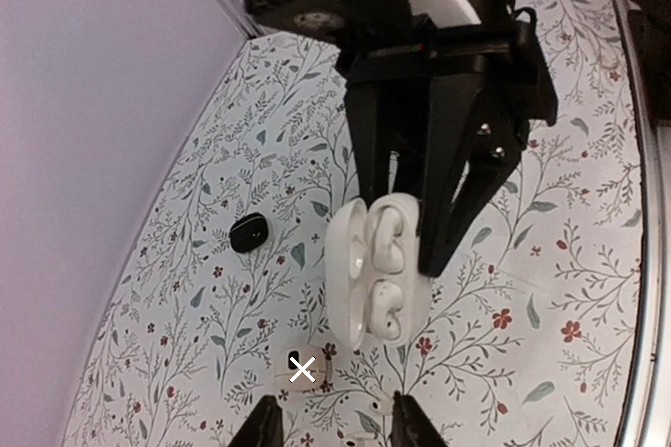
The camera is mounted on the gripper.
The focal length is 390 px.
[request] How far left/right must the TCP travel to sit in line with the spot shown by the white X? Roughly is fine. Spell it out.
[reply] left by three centimetres
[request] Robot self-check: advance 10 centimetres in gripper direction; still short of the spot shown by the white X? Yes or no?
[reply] yes
